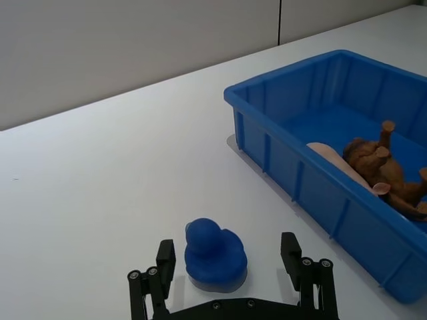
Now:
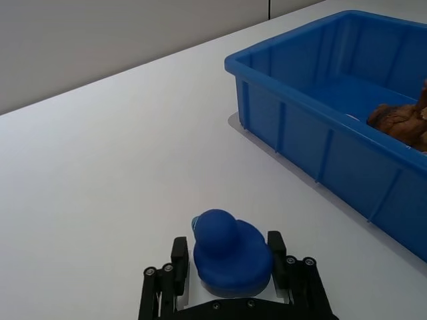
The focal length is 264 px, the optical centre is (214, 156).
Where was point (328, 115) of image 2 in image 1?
[297, 149]
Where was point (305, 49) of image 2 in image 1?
[298, 82]
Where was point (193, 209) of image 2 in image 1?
[188, 216]
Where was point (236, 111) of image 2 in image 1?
[234, 133]
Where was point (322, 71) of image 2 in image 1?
[315, 100]
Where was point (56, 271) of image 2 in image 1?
[73, 257]
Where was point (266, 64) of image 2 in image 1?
[261, 95]
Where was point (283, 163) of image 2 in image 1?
[269, 182]
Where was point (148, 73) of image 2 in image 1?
[162, 91]
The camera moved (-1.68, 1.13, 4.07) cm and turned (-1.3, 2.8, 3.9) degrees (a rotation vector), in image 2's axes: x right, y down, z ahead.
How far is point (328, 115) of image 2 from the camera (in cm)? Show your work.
Same point in image 1: (297, 149)
Lens distortion: small
With the camera's turn undone = (297, 149) rotated by (1.3, -2.8, -3.9) degrees = (282, 138)
Disparity in x = 282 - 328 = -46 px
Pixels from centre = 282 - 214 = 68 px
Depth = (focal length * move right - pixels from centre * move ahead) / disparity = (264 * (-1.68) - 68 * 4.07) / (-46) = (-443.52 - 276.76) / (-46) = -720.28 / (-46) = 15.7 cm
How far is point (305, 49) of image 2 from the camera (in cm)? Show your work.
Same point in image 1: (298, 82)
Lens distortion: small
With the camera's turn undone = (298, 82) rotated by (1.3, -2.8, -3.9) degrees = (279, 71)
Disparity in x = 279 - 305 = -26 px
Pixels from centre = 279 - 214 = 65 px
Depth = (focal length * move right - pixels from centre * move ahead) / disparity = (264 * (-1.68) - 65 * 4.07) / (-26) = (-443.52 - 264.55) / (-26) = -708.07 / (-26) = 27.2 cm
